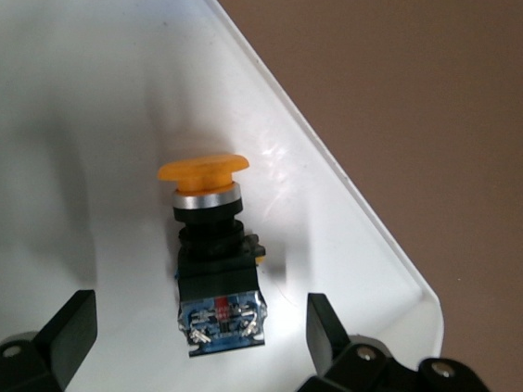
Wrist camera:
**Question:** I need to know whether the orange-yellow button at (206, 174) is less than 5 cm from the hand's fingertips. True or false?
**Answer:** false

